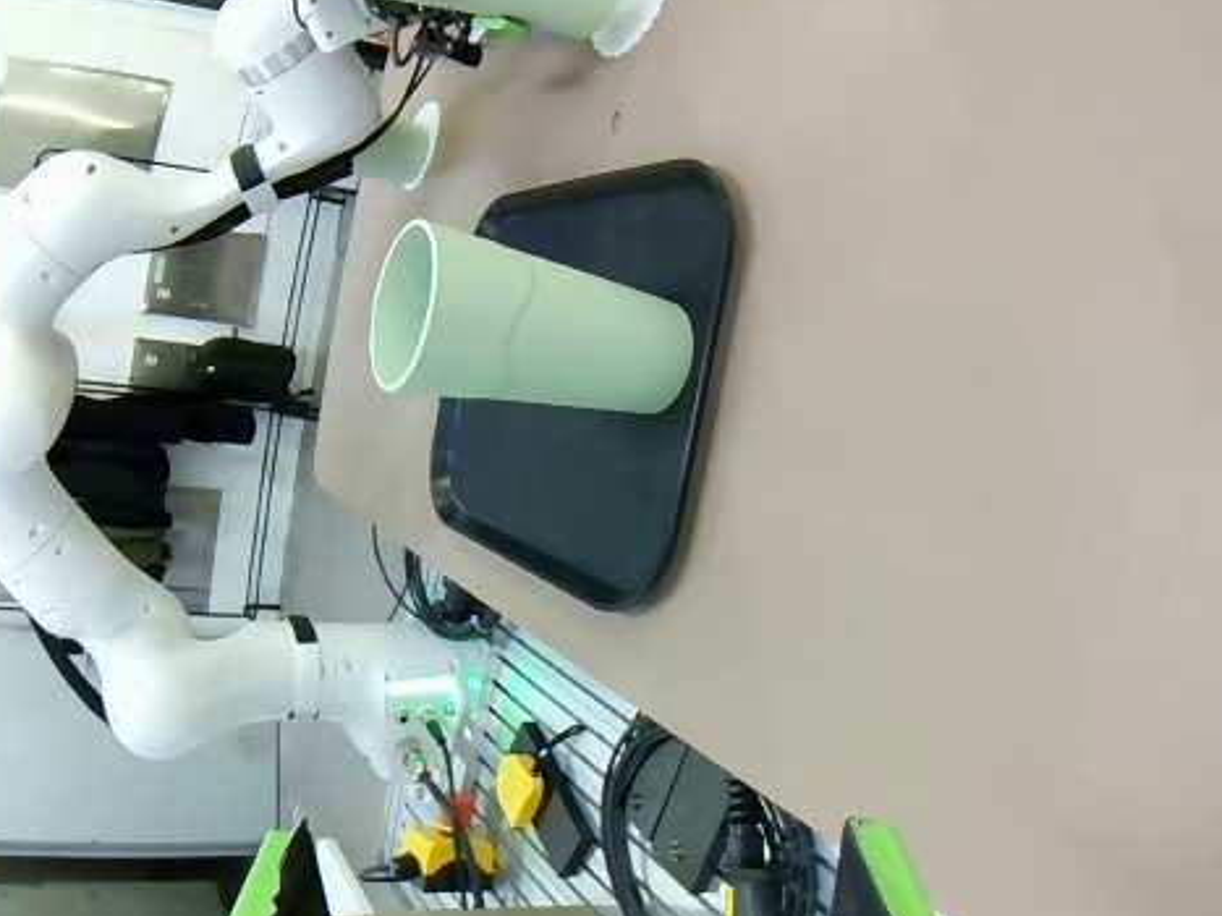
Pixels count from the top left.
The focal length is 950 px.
Is the width of the cup under 20 centimeters?
a. No b. Yes
=> b
In camera-relative terms, what left/right, up/down and forward/back movement carries the cup seen at (474, 317) to the position of the black tray seen at (566, 490)?
a. 4.5 centimeters right, 6.3 centimeters down, 18.9 centimeters forward b. 4.5 centimeters left, 6.3 centimeters down, 18.9 centimeters forward c. 4.5 centimeters left, 6.3 centimeters up, 18.9 centimeters forward d. 4.5 centimeters right, 6.3 centimeters up, 18.9 centimeters forward
=> a
